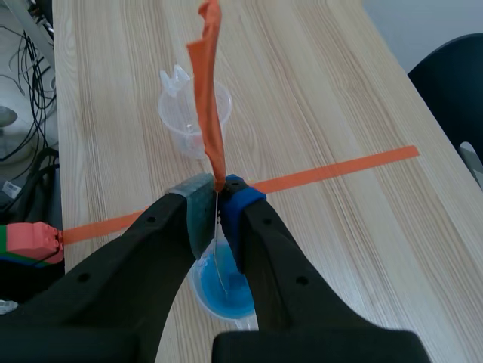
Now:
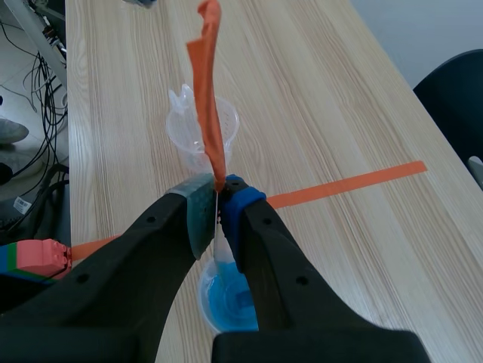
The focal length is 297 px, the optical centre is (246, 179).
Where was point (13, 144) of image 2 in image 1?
[2, 128]
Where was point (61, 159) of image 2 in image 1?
[51, 143]
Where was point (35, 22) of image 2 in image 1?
[20, 0]
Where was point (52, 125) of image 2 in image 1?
[41, 108]
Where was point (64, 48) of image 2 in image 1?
[51, 27]
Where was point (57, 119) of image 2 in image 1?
[46, 103]
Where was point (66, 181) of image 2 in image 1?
[57, 165]
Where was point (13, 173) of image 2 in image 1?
[1, 158]
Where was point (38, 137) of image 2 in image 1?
[27, 121]
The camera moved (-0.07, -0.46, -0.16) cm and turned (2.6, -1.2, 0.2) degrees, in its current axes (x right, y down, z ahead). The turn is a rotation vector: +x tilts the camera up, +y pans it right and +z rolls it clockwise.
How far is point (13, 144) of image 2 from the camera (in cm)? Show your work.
Same point in image 1: (2, 128)
Lens distortion: small
Corrected for the turn = (2, 128) rotated by (-2.6, 1.2, -0.2) degrees = (14, 143)
Shift in x = 14 - 13 = 1 px, too small to triangulate
Depth ≈ 129.1 cm
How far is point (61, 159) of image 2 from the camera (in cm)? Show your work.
Same point in image 1: (51, 143)
Lens distortion: small
Corrected for the turn = (51, 143) rotated by (-2.6, 1.2, -0.2) degrees = (61, 158)
Shift in y = 158 - 159 = -1 px, too small to triangulate
Depth ≈ 123.6 cm
